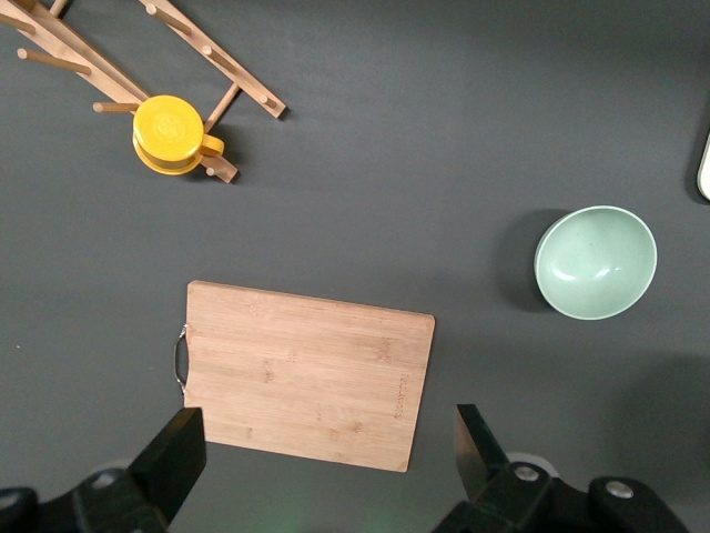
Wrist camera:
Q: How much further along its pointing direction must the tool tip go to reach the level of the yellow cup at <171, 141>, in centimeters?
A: About 29.2 cm.
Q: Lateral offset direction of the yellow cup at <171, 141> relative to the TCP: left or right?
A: Left.
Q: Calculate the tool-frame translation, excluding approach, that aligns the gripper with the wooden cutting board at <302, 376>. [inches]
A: 2.7 in to the left / 4.8 in down.
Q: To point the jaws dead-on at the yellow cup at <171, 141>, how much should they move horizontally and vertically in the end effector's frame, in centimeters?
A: 18.3 cm to the left / 17.1 cm up.
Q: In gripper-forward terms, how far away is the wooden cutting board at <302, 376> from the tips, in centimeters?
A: About 42.0 cm.
